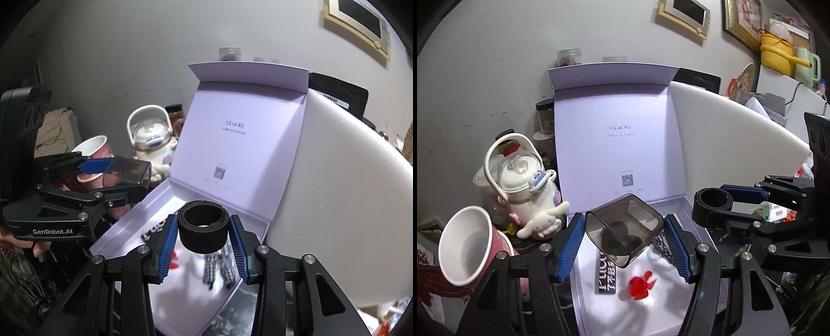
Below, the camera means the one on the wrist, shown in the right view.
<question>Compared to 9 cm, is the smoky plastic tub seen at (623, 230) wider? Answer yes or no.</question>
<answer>No</answer>
